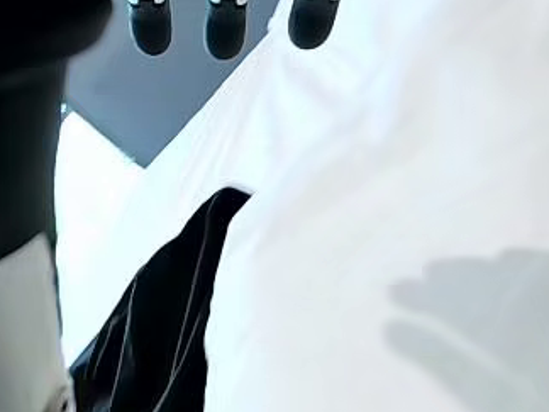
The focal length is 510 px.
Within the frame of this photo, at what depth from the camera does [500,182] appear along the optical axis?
0.614 feet

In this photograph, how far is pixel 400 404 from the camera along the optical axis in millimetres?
166

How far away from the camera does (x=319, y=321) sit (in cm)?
20.9

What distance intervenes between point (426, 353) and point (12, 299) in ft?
0.449

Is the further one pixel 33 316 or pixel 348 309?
pixel 348 309

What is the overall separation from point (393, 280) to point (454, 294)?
0.024 m

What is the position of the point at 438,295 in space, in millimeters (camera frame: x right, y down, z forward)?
(52, 29, 180)

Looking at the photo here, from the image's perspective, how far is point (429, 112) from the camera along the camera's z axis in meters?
0.236

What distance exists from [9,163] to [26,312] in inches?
0.93

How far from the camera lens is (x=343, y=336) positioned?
7.76 inches

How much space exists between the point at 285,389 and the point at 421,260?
0.069 m

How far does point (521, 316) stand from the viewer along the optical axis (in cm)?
15.7

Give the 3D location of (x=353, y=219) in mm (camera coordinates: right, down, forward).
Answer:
(33, 5, 231)

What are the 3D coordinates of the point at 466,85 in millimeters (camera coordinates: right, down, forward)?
(80, -51, 228)

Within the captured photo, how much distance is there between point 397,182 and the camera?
0.226 m

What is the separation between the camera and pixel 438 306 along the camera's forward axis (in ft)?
0.583

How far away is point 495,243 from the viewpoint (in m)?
0.176
